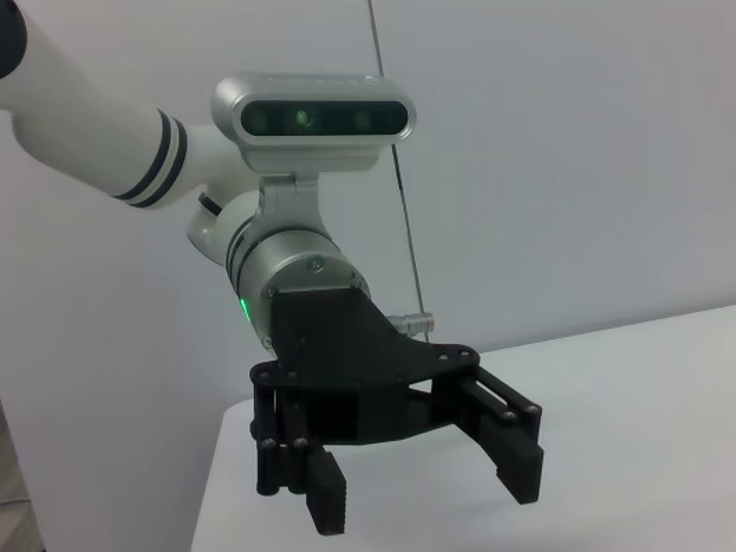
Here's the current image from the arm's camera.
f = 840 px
Question: Is point [6, 147] nearer to the camera than point [294, 533], or the other way round?
Answer: Point [294, 533].

Question: Find the distance between point [301, 447] and the camera.
Answer: Around 31.6 cm.

Question: Where along the depth axis is point [250, 476], counting from the camera?
Answer: Around 63.6 cm.

Question: So how far away from us is point [21, 434] in this picture?
Answer: Around 80.6 cm.

